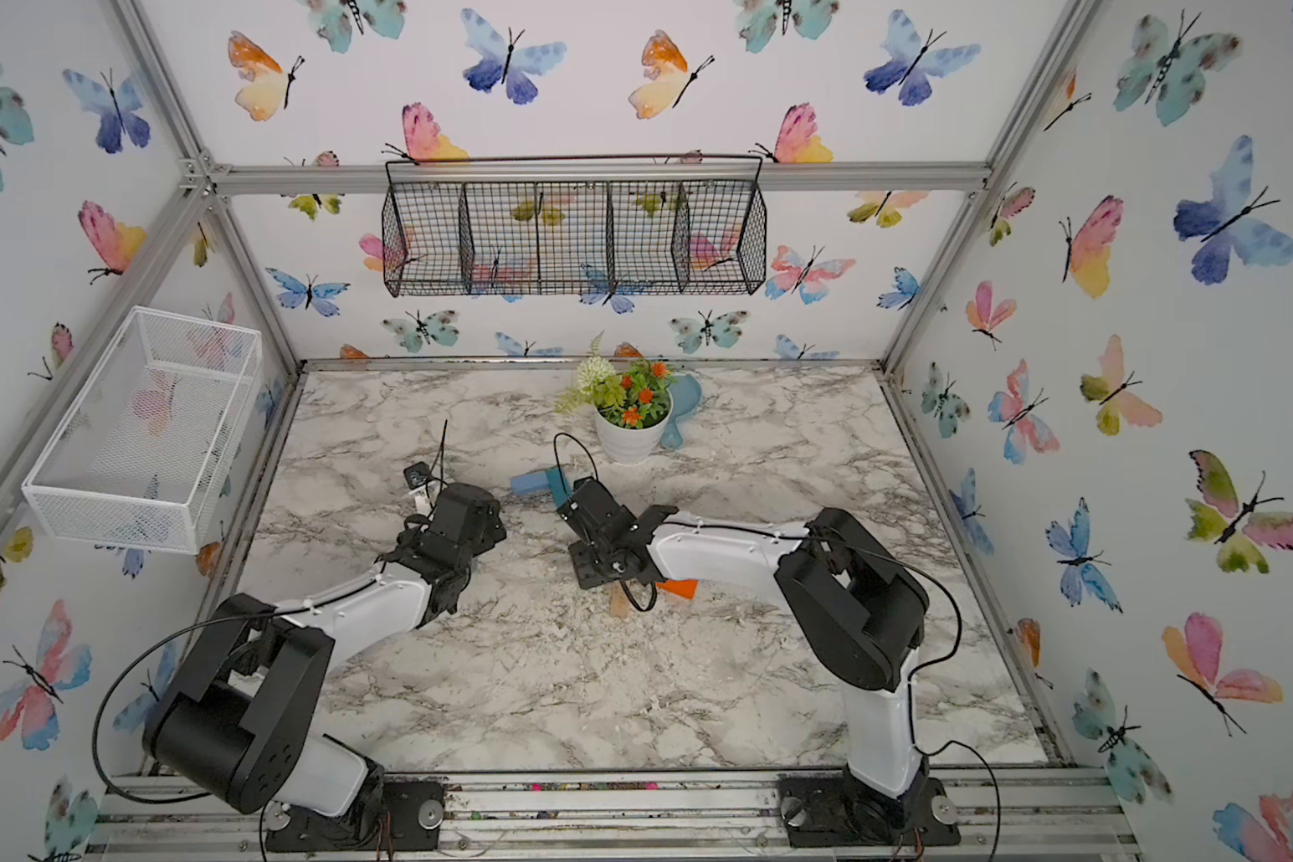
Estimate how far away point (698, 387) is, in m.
1.190
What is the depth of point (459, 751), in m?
0.809
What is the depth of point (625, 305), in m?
1.186
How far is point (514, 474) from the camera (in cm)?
107.1
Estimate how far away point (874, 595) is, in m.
0.534
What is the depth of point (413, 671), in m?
0.872
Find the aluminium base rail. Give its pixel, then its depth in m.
(518, 807), 0.771 m
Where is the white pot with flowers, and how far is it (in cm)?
(633, 402), 98.9 cm
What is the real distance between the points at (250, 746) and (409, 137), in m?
0.819
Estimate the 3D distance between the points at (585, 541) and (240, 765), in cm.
43.9
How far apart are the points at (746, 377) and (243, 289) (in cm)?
92.8
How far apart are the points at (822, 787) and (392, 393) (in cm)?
91.6
